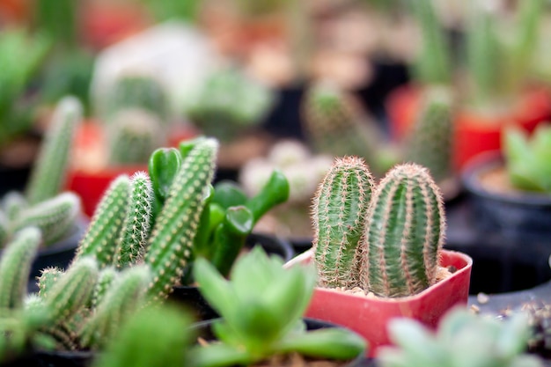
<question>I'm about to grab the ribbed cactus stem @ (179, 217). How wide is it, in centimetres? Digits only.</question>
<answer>1.4</answer>
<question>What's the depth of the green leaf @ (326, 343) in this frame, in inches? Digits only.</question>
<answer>16.1</answer>
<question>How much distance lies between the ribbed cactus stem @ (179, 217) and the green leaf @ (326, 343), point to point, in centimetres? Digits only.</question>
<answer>8.0</answer>
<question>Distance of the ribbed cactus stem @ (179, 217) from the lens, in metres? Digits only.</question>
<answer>0.456</answer>
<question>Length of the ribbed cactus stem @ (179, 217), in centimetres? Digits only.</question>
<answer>6.1</answer>
